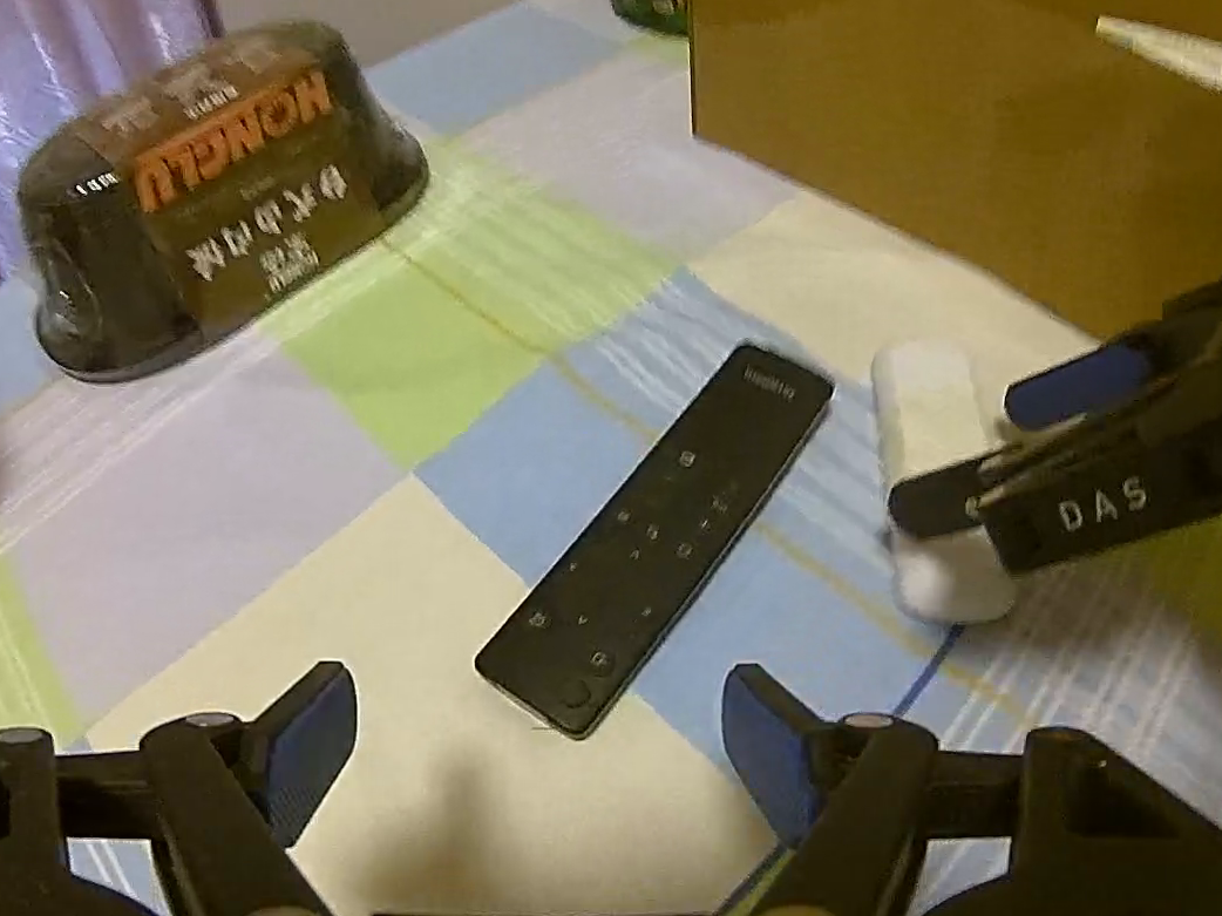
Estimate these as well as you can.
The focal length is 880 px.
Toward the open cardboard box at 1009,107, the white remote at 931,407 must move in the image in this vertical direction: up.
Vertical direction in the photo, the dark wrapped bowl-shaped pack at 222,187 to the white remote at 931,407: down.
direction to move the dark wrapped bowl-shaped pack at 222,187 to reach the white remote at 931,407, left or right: right
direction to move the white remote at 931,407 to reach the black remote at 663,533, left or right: left
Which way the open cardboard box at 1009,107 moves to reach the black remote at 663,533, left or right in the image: left.
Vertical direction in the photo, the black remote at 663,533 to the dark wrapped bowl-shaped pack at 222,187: up.
